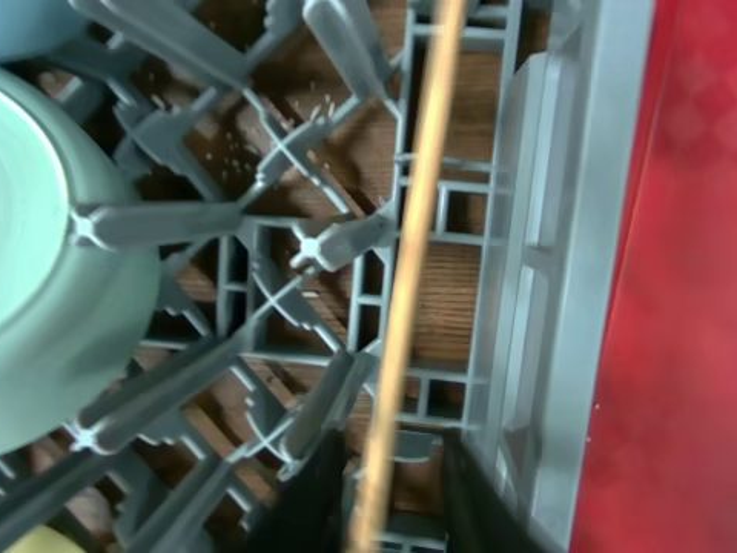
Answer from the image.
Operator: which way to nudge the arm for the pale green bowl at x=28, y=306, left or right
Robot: left
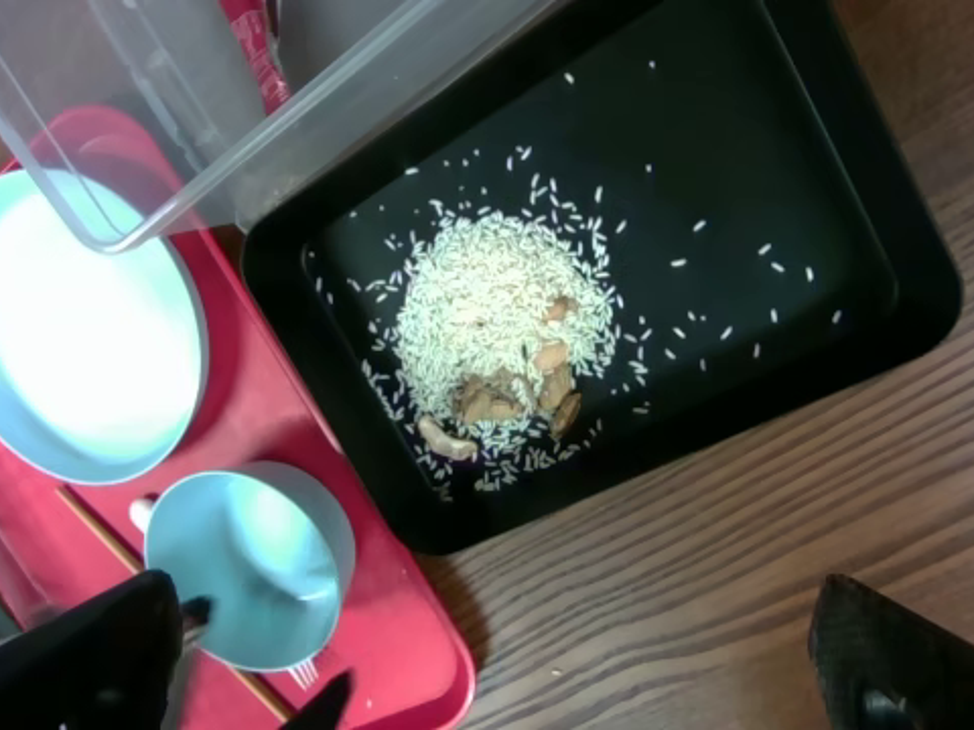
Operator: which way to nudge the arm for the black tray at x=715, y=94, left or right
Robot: right
